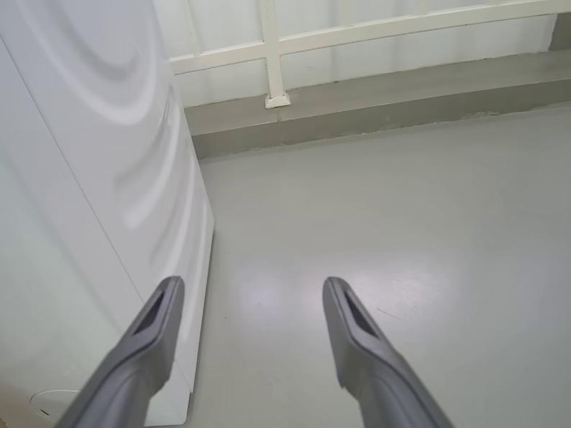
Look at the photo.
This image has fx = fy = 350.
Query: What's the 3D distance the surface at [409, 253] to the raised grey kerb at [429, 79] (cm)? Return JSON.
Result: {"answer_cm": 69.2}
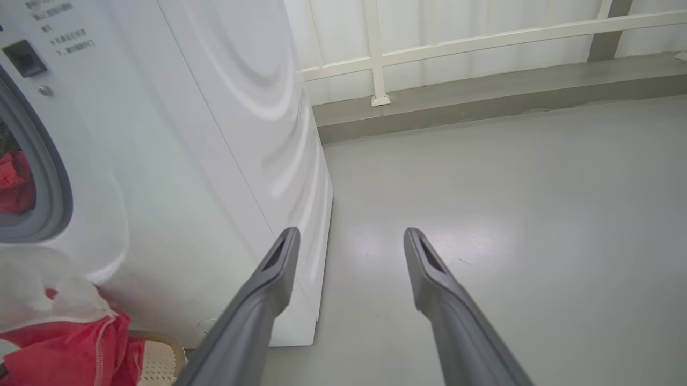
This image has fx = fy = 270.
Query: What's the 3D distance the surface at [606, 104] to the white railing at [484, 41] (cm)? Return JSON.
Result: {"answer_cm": 46.0}
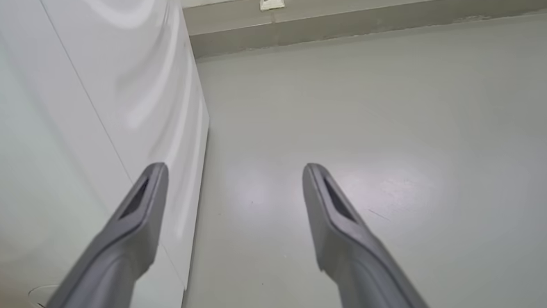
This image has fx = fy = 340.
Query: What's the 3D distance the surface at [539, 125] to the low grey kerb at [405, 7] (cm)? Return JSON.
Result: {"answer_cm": 47.3}
